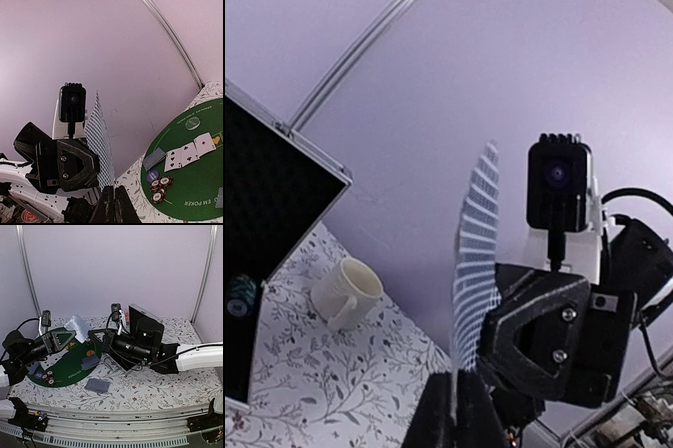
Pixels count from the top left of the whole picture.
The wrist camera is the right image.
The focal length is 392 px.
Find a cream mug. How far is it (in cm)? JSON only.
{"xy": [348, 292], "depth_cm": 57.2}
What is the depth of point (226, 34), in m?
0.583
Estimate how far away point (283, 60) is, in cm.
74.8
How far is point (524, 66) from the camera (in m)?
0.830
